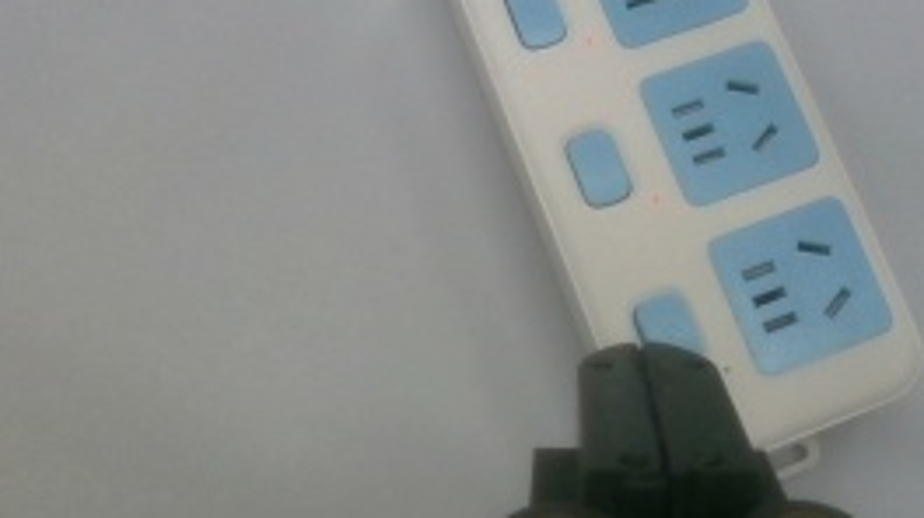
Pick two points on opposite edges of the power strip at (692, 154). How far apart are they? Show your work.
Real span ≈ 7.1 cm
Endpoints: (543, 222), (815, 100)
Span in the image = √((815 − 543)² + (222 − 100)²) = 298 px
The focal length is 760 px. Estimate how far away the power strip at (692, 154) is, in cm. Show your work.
Distance = focal length × real span / span in the image = 760 × 7.1 / 298 = 18.1 cm
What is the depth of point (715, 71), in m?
0.18
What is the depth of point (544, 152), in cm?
17.6
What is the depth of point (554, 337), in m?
0.20
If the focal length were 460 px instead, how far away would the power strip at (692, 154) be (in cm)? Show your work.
Distance = focal length × real span / span in the image = 460 × 7.1 / 298 = 11.0 cm
